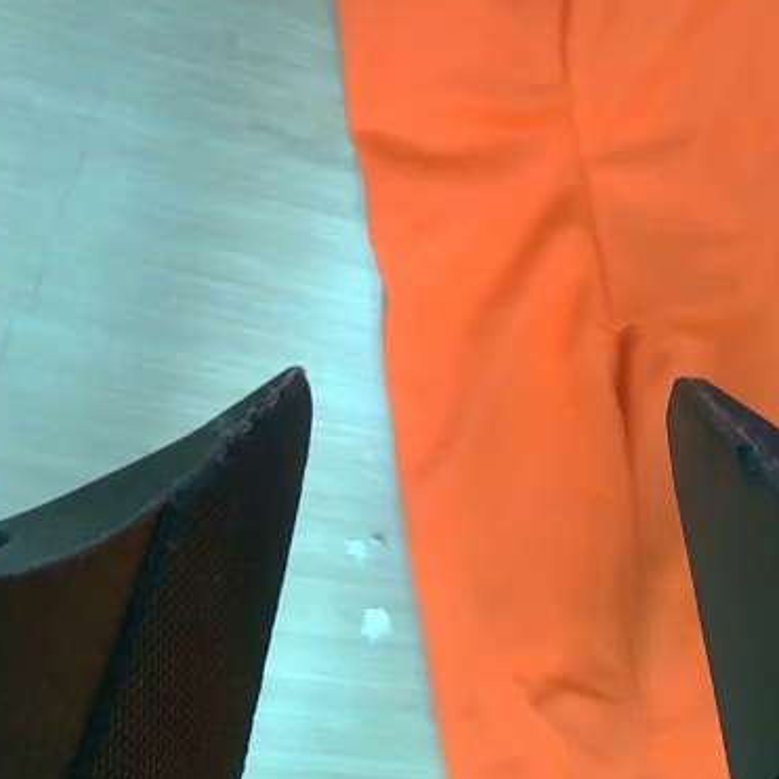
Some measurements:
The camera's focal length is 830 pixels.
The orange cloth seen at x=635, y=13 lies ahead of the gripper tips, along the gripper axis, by 185mm.
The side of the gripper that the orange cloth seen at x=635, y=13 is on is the right.
